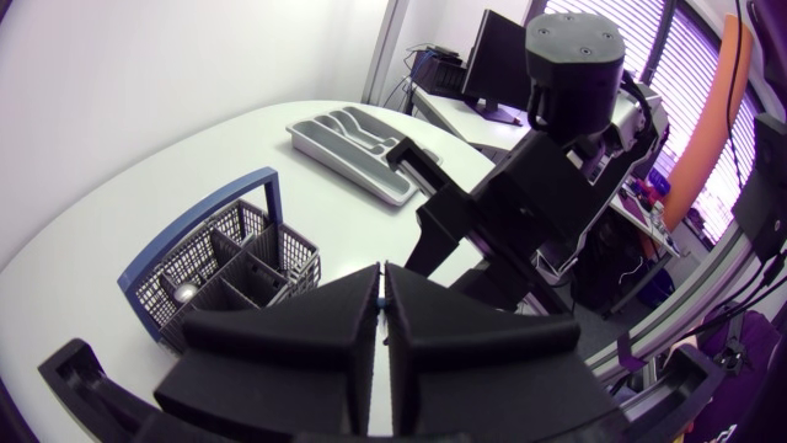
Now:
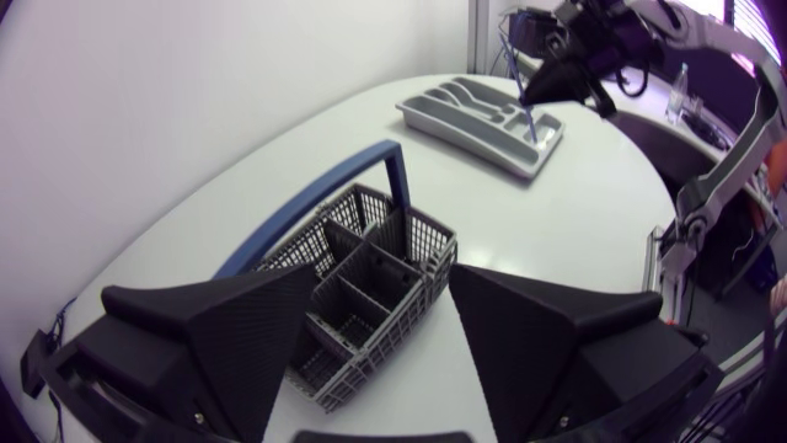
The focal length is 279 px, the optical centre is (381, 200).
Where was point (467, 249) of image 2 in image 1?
[334, 264]
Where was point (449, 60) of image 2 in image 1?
[347, 87]
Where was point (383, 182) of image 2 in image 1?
[261, 201]
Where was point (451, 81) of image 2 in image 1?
[342, 110]
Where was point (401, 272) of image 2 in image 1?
[272, 278]
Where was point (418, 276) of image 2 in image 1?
[285, 282]
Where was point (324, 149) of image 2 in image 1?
[215, 161]
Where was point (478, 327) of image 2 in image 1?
on the gripper
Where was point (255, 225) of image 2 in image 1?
[149, 228]
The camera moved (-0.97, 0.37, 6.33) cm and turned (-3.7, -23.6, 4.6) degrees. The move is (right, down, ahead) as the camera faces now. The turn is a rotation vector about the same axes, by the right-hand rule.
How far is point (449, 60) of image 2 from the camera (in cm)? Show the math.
Same point in image 1: (347, 87)
Lens distortion: too large to triangulate
Depth by eye ≈ 116.2 cm
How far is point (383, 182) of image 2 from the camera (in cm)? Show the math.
Same point in image 1: (261, 201)
Lens distortion: too large to triangulate
Depth by eye ≈ 53.1 cm
